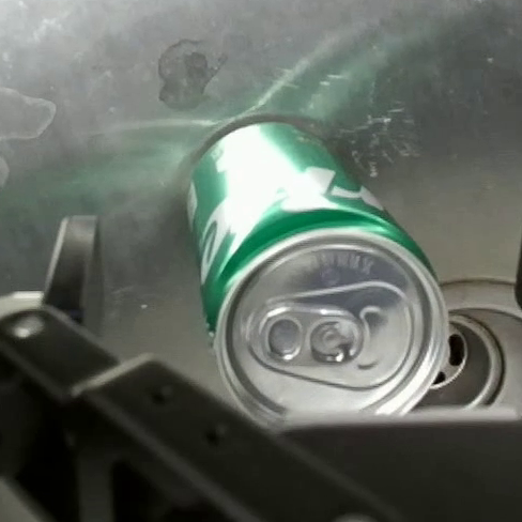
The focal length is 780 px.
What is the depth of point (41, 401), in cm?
10.4
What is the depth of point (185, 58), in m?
0.266
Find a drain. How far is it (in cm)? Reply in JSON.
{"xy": [476, 362], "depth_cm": 34.0}
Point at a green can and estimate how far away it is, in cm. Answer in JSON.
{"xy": [311, 260], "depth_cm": 17.6}
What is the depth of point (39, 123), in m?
0.271
